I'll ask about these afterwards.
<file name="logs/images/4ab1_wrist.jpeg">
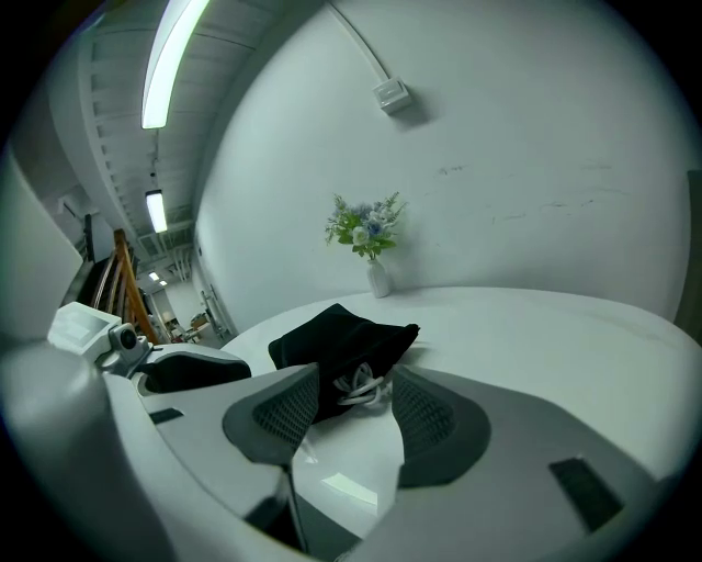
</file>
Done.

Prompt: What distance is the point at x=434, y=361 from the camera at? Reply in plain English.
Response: The point at x=434, y=361 appears at a camera distance of 23.1 centimetres.

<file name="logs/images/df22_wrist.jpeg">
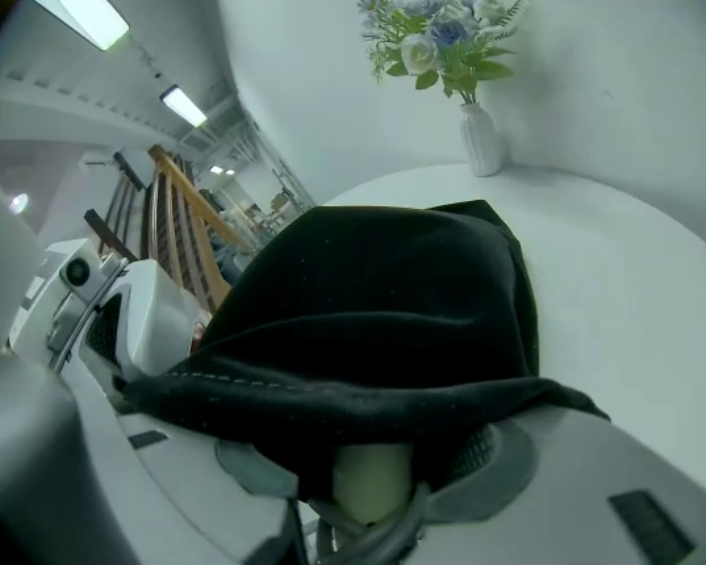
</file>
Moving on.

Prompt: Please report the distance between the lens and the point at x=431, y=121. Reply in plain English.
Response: The depth of the point at x=431, y=121 is 35.6 centimetres.

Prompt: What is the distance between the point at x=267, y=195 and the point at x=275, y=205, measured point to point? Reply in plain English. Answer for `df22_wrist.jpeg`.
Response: The actual distance between the point at x=267, y=195 and the point at x=275, y=205 is close to 32.1 centimetres.

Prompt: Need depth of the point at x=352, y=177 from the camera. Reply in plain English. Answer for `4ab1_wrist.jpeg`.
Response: The point at x=352, y=177 is at a depth of 50.9 centimetres.

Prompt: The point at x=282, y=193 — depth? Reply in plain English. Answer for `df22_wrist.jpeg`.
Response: The point at x=282, y=193 has a depth from the camera of 431.4 centimetres.

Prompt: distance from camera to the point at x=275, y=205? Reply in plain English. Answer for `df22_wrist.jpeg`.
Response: The point at x=275, y=205 is at a depth of 437.5 centimetres.

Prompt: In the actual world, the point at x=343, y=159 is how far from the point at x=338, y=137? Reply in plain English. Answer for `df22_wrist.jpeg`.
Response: Measured in 3D, the distance from the point at x=343, y=159 to the point at x=338, y=137 is 14.6 centimetres.

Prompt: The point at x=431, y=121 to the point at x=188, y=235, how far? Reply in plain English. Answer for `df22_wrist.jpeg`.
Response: The straight-line distance between the point at x=431, y=121 and the point at x=188, y=235 is 222.0 centimetres.

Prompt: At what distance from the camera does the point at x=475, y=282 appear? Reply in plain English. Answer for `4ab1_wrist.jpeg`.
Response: Along the camera's viewing axis, the point at x=475, y=282 is 41.9 centimetres out.

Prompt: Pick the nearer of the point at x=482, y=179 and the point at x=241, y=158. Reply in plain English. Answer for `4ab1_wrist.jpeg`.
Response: Between the point at x=482, y=179 and the point at x=241, y=158, the one more in the foreground is the point at x=482, y=179.

